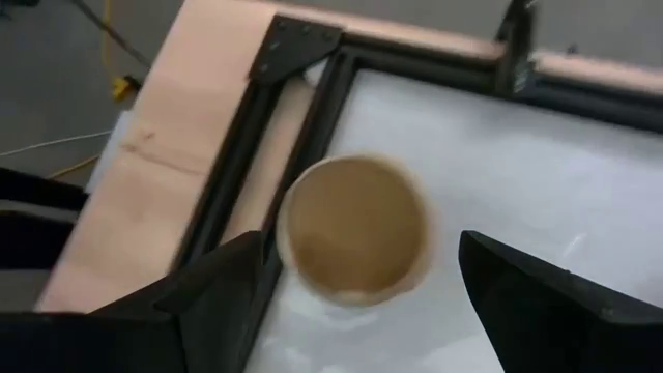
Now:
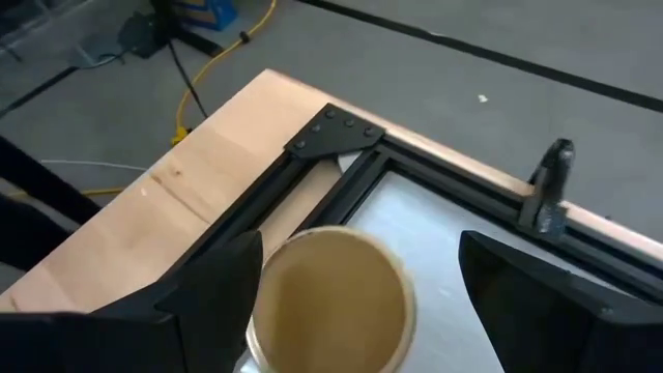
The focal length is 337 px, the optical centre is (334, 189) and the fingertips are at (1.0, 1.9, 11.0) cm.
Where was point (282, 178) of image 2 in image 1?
[257, 110]
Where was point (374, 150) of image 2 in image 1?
[339, 53]
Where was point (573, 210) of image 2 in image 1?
[543, 61]
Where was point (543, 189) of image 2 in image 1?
[513, 43]
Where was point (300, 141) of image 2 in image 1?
[262, 65]
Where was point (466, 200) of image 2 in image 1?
[440, 78]
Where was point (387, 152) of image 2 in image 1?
[352, 52]
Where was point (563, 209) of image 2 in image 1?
[532, 64]
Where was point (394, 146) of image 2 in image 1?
[356, 44]
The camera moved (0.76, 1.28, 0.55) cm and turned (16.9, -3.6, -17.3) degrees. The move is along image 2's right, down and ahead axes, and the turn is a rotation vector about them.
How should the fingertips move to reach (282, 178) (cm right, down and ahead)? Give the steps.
Match in image 1: (257, 110)
Lens distortion: small
Corrected for the turn = (257, 110) rotated by (-16.9, 3.6, 17.3) degrees = (292, 194)
Shift in y = 194 - 178 = 16 px
Pixels from centre = 194 - 189 = 5 px
Depth = (focal length · move down - pixels from centre · move ahead) / shift = (337 · 1.28 - 5 · 0.55) / 16 = (431.36 - 2.75) / 16 = 428.61 / 16 = 26.8 cm
Right of the camera = (x - centre x) · depth / focal length = (282 - 334) · 26.8 / 337 = -4.1 cm
Down from the camera = (y - centre y) · depth / focal length = (178 - 189) · 26.8 / 337 = -0.9 cm
From the fingertips = (right, down, depth) - fingertips = (-4.1, -0.9, 26.8) - (1.0, 1.9, 11.0) = (-5.1, -2.8, 15.8) cm
Between the fingers? no
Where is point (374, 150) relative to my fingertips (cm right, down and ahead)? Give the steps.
Match in image 1: (339, 53)
Lens distortion: small
Corrected for the turn = (339, 53) rotated by (-16.9, 3.6, 17.3) degrees = (382, 167)
Shift in y = 167 - 150 = 17 px
Pixels from centre = 167 - 189 = -22 px
Depth = (focal length · move down - pixels from centre · move ahead) / shift = (337 · 1.28 - (-22) · 0.55) / 17 = (431.36 - (-12.1)) / 17 = 443.46 / 17 = 26.1 cm
Right of the camera = (x - centre x) · depth / focal length = (374 - 334) · 26.1 / 337 = 3.1 cm
Down from the camera = (y - centre y) · depth / focal length = (150 - 189) · 26.1 / 337 = -3.0 cm
From the fingertips = (right, down, depth) - fingertips = (3.1, -3.0, 26.1) - (1.0, 1.9, 11.0) = (2.1, -4.9, 15.1) cm
Between the fingers? no
